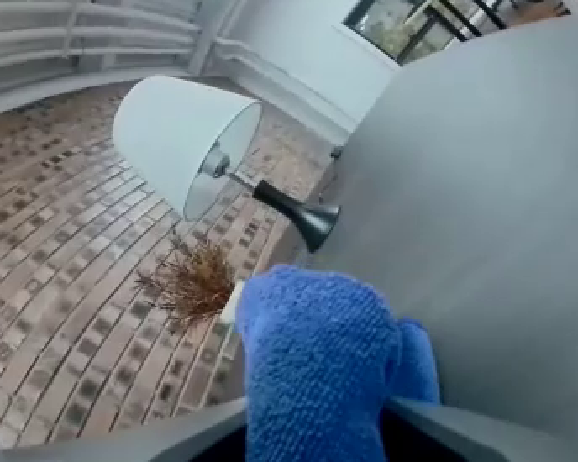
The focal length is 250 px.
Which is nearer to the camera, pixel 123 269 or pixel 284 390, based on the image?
pixel 284 390

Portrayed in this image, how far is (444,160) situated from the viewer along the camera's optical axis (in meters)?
0.193

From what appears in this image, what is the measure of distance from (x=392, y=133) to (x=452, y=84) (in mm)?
127

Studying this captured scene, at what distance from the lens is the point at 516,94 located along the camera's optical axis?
139 mm

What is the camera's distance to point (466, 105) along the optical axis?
0.205 meters

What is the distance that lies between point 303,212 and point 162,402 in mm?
588

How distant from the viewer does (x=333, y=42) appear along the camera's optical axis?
284.5cm

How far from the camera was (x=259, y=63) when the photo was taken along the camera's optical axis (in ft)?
10.146

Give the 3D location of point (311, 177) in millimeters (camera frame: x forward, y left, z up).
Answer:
(2127, -184, 452)

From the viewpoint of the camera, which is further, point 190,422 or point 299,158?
point 299,158

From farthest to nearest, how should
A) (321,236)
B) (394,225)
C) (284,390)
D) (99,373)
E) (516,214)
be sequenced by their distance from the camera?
(99,373) → (321,236) → (394,225) → (516,214) → (284,390)

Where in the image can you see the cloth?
[304,353]

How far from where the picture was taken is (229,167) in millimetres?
422

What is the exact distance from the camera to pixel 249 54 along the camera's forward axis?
3.051 m

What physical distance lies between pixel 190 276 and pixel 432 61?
623 mm

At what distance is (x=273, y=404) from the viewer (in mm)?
64

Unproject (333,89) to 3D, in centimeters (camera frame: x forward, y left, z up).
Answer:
(310.2, -52.6, 182.9)

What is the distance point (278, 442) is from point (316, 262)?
1.044 ft
